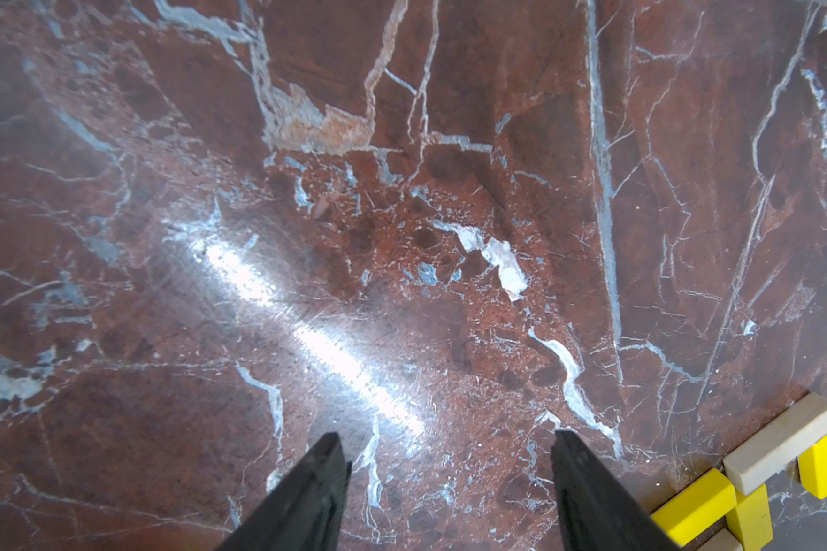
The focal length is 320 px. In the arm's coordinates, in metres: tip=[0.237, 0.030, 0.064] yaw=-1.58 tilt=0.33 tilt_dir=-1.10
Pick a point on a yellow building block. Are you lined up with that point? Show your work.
Yellow building block: pixel (749, 522)
Where the gripper would land: (415, 348)
Error right in the image ≈ 0.268 m
Error up in the image ≈ -0.193 m
Image right, in the arm's axes = (cos(yaw), sin(yaw)) = (cos(-1.58), sin(-1.58)) = (-0.009, -1.000)
Image up, in the arm's axes = (-sin(yaw), cos(yaw)) = (1.000, -0.009)
Move = error right × image right + error up × image up = 0.268 × (-0.009, -1.000) + (-0.193) × (1.000, -0.009) = (-0.195, -0.266) m
New position = tip + move = (0.237, 0.030) + (-0.195, -0.266) = (0.042, -0.236) m
Length of the move = √((-0.195)² + (-0.266)²) = 0.330 m
Lined up (within 0.02 m)? 0.330 ≥ 0.02, so no
